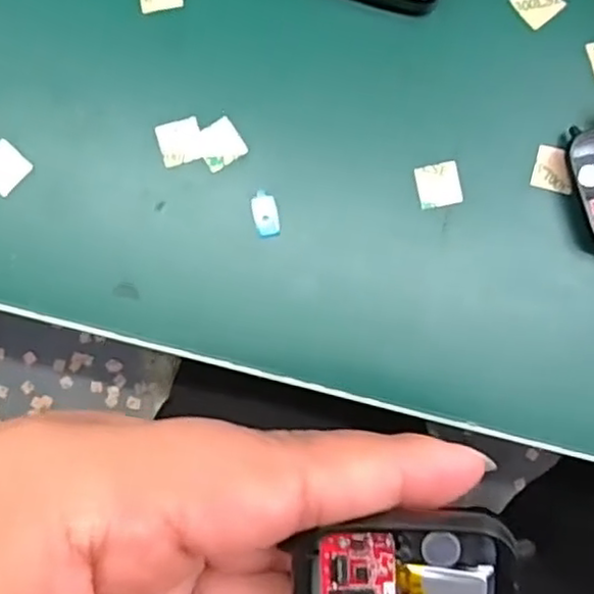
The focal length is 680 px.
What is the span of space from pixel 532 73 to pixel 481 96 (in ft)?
0.07

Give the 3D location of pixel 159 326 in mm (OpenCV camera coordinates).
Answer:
(-50, 11, 254)

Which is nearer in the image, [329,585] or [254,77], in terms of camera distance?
[329,585]

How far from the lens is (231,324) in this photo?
25.3cm

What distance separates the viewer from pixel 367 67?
25.3cm

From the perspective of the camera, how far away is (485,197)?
0.25 meters

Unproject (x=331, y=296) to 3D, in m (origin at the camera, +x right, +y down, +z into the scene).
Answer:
(0.013, 0.000, 0.248)

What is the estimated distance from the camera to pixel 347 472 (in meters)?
0.12

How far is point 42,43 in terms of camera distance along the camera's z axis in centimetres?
26.1

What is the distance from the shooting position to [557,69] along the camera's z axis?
9.90 inches

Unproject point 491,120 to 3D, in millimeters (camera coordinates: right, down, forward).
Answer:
(72, -65, 252)

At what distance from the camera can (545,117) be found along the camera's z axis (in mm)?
251

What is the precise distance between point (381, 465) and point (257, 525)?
0.085 feet

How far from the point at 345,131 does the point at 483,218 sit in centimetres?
6.0

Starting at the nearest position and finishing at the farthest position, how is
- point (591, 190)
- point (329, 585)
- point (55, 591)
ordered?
point (55, 591) < point (329, 585) < point (591, 190)

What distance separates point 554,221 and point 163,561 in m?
0.20

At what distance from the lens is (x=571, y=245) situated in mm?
251

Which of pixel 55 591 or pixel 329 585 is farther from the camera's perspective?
pixel 329 585

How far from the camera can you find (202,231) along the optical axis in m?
0.26

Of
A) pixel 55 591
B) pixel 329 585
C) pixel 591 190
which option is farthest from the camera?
pixel 591 190

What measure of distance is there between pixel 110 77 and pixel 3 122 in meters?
0.04

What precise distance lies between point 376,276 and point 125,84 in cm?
11.7

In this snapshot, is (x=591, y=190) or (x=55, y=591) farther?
(x=591, y=190)
